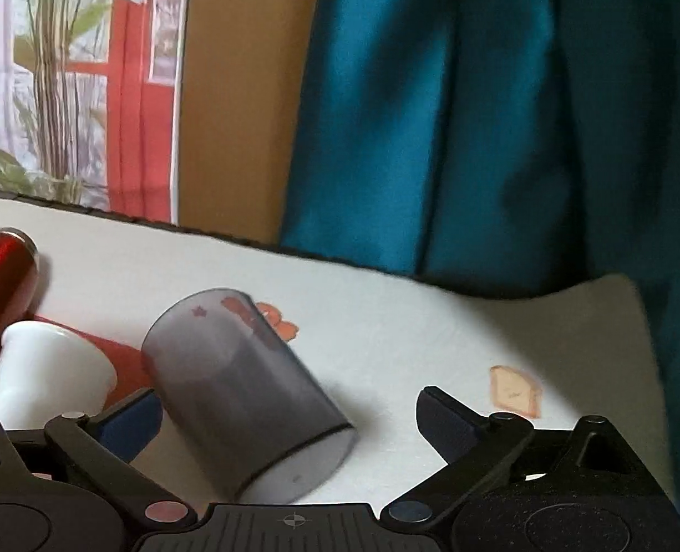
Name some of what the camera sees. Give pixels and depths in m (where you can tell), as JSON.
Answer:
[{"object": "grey see-through cup", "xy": [243, 394]}, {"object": "teal curtain", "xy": [503, 100], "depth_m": 0.234}, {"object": "small white cup", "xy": [49, 377], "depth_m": 0.140}]

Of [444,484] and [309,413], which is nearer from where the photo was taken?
[444,484]

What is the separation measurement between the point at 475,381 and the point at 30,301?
326 mm

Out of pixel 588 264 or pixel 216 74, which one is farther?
pixel 216 74

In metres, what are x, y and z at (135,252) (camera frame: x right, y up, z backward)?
(-0.172, 0.021, -0.319)

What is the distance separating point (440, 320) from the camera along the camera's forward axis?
32.1cm

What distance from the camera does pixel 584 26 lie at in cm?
16.8

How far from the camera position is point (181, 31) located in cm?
46.4

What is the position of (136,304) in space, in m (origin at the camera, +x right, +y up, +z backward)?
(-0.143, -0.020, -0.267)

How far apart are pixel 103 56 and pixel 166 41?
0.327 feet

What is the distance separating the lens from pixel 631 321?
270 millimetres

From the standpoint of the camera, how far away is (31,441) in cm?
6.6

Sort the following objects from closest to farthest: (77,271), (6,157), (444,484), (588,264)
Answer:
(444,484) → (77,271) → (588,264) → (6,157)

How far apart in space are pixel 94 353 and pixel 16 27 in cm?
62.2

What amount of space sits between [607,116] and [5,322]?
374mm

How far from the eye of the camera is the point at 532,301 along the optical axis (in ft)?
1.13

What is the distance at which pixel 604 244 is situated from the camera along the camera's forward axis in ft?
0.89

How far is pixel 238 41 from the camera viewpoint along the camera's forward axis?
1.239 ft
